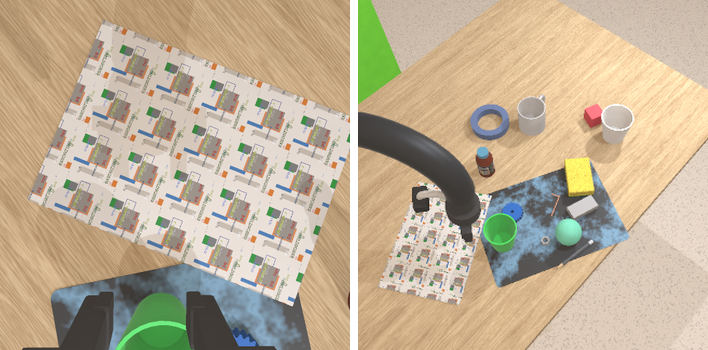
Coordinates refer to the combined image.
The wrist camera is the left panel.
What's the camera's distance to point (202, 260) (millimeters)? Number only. 298
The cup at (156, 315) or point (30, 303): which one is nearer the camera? cup at (156, 315)
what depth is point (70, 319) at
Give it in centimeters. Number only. 28.5
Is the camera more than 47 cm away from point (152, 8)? no
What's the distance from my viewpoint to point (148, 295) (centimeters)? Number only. 29.2
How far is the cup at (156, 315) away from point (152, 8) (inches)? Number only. 12.0
